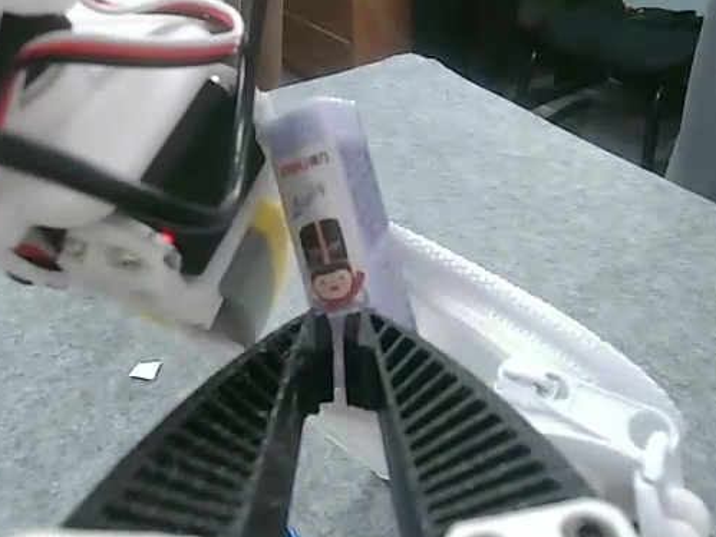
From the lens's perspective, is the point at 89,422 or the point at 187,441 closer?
the point at 187,441

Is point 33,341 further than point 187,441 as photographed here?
Yes

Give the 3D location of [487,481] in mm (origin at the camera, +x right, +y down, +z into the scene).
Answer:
(18, 30, 93)

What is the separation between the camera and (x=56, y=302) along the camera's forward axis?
1.392 ft

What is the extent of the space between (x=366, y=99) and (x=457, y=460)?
0.59 m

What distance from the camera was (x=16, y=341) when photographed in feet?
1.31

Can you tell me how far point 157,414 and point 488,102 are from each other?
0.45 metres

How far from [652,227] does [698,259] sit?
0.04m

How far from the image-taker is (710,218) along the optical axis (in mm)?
491

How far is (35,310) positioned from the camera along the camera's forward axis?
1.375 ft

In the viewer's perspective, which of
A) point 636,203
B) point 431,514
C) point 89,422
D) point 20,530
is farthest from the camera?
point 636,203

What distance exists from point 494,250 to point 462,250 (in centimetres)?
2.3

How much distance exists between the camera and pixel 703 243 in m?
0.47

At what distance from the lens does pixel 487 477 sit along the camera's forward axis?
0.306 feet

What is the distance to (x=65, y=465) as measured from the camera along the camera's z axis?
331 millimetres

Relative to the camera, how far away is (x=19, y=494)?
1.050 feet

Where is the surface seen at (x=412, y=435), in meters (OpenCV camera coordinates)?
(0.009, 0.026, 0.104)
